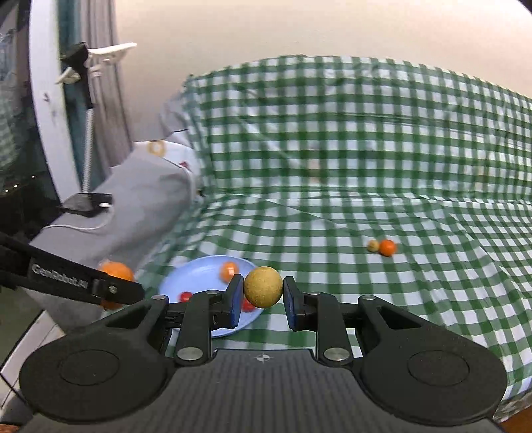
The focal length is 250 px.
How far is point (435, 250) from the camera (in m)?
0.480
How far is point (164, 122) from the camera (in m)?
0.755
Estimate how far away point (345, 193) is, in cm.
72.3
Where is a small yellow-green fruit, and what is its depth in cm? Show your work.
Pixel: (263, 283)
Opposite edges: (263, 266), (263, 308)
Span in the image = 308 − 266 = 42 px
True span ≈ 2.2 cm
Depth = focal length × true span / span in the image = 250 × 2.2 / 42 = 13.1 cm
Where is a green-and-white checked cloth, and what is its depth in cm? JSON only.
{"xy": [322, 157], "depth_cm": 73.5}
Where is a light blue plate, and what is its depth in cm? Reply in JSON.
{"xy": [200, 274], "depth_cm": 48.6}
